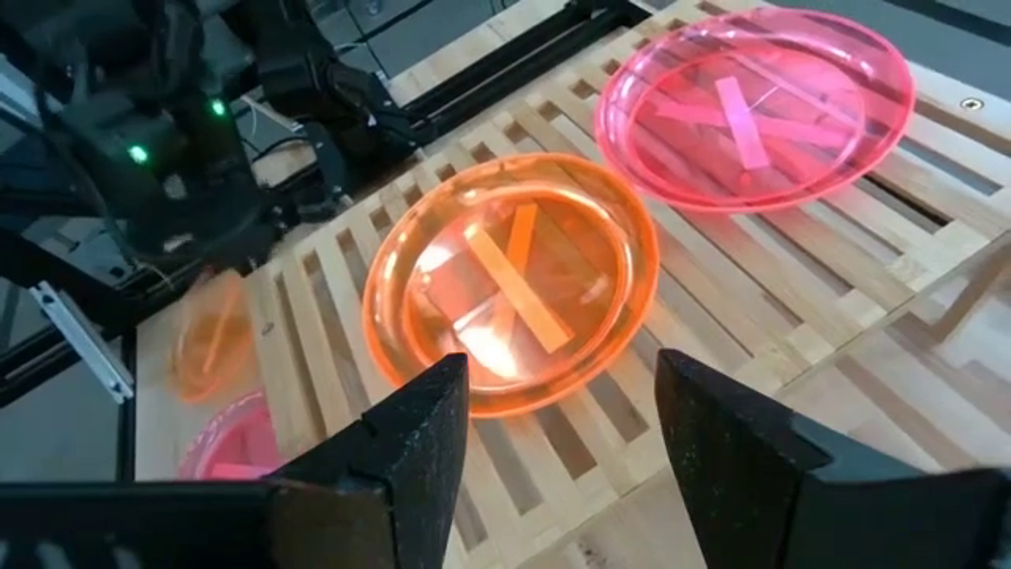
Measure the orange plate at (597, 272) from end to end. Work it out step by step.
Physical span: about 13.8 cm
Edge pixels: (431, 364), (617, 177)
Span in pixels = sqrt((617 - 431)^2 + (364 - 177)^2) = 264 px
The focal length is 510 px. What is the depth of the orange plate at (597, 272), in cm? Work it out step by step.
Depth = focal length * physical span / span in pixels = 510 * 13.8 / 264 = 26.7 cm
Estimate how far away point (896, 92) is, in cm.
25.4
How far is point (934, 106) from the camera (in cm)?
25.6
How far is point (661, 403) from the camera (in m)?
0.102
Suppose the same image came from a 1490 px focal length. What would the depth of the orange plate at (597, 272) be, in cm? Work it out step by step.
Depth = focal length * physical span / span in pixels = 1490 * 13.8 / 264 = 77.9 cm
